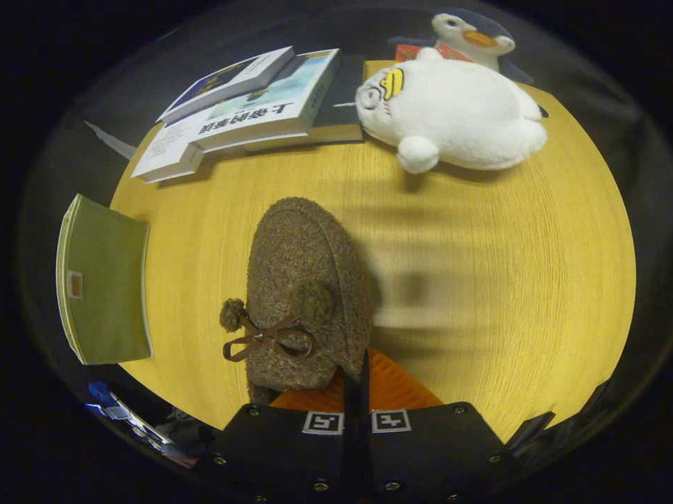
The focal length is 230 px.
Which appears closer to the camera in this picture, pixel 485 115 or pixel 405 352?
pixel 485 115

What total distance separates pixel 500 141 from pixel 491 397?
0.963ft

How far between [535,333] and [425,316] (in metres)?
0.136

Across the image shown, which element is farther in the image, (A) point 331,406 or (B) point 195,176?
(B) point 195,176

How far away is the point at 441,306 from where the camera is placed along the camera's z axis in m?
0.195

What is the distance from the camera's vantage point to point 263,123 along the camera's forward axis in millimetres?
200

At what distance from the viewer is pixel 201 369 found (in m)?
0.236

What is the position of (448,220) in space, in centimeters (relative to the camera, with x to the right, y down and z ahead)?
(11.2, -3.8, 21.1)

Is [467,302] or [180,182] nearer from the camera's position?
[467,302]

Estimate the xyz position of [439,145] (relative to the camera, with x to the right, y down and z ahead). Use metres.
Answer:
(0.082, -0.103, 0.158)

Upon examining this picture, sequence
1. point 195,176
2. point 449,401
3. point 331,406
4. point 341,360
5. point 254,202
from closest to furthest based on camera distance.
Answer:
point 331,406, point 341,360, point 449,401, point 254,202, point 195,176

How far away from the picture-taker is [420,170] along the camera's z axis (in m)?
0.176

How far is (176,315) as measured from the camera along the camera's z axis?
261mm

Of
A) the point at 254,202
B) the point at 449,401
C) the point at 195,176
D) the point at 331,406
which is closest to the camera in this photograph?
the point at 331,406

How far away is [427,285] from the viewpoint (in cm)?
20.3

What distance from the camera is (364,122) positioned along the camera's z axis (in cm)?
20.3

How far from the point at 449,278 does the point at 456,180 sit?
0.125m

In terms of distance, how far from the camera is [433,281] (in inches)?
7.96

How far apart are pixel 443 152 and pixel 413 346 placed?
0.205 meters

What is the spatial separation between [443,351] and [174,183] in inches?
19.24

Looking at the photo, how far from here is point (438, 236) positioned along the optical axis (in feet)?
0.689

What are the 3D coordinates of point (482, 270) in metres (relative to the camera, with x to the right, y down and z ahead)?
(0.143, 0.020, 0.192)

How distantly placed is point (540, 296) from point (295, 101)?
0.359 m
